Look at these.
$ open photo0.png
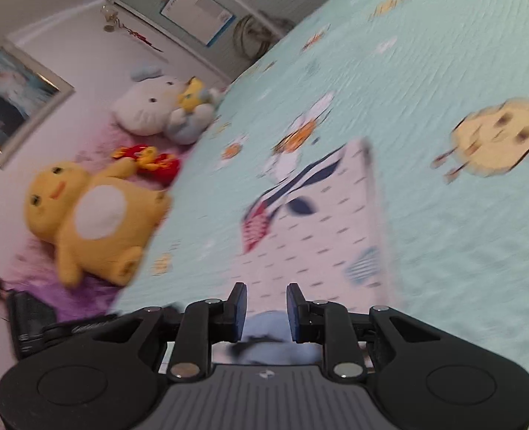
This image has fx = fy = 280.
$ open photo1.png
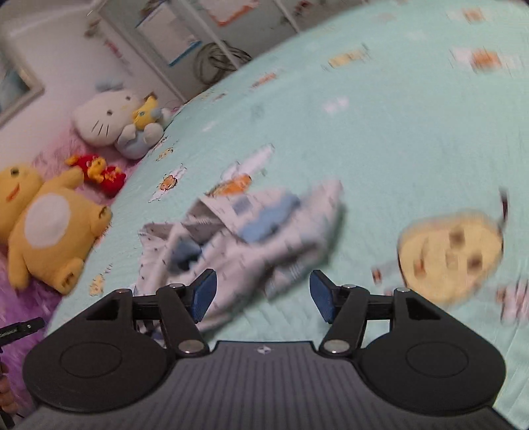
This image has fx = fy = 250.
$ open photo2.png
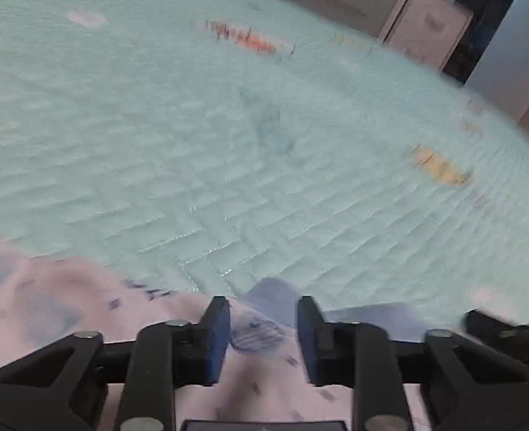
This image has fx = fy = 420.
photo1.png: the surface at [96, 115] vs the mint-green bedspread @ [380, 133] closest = The mint-green bedspread @ [380, 133].
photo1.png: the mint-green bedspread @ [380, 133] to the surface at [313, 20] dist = 83 inches.
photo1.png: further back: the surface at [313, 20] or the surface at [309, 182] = The surface at [313, 20].
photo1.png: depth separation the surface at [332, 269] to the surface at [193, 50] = 67 inches.
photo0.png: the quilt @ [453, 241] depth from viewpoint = 6 inches.
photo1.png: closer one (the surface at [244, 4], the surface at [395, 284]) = The surface at [395, 284].
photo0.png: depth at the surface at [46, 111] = 48 inches.
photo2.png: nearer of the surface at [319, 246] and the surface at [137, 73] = The surface at [319, 246].
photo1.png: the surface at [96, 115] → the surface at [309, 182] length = 52 inches.
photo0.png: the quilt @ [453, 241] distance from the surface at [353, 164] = 5 inches.
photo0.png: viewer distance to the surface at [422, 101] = 10 inches.
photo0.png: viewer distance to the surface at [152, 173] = 50 inches.
